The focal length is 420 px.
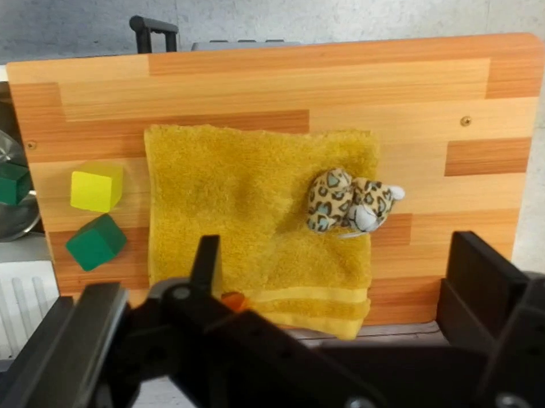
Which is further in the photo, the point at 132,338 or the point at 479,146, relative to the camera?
the point at 479,146

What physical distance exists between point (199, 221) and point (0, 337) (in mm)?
224

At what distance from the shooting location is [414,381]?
81 mm

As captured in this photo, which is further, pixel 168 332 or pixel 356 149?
pixel 356 149

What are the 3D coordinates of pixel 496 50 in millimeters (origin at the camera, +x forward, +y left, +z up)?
(306, -162, 112)

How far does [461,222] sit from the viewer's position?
0.345 meters

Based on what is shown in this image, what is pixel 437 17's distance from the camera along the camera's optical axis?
0.885 m

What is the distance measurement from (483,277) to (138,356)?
10.1 cm

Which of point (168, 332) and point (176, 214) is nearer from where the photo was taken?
point (168, 332)

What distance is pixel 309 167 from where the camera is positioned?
325 mm

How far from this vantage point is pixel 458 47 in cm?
30.5

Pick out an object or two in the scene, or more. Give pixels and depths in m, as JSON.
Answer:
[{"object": "green block", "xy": [95, 241], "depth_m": 0.330}, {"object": "wooden counter", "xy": [246, 83], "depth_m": 0.308}, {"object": "yellow block", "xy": [93, 189], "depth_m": 0.320}, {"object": "mustard towel", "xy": [246, 214], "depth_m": 0.337}]

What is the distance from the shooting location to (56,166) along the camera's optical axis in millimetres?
331

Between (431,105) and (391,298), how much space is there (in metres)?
0.169

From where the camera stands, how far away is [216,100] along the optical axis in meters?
0.313

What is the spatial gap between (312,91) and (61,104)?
18.7 centimetres

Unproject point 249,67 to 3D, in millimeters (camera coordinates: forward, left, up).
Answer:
(304, 17, 99)

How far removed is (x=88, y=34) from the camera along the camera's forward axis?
0.860 metres
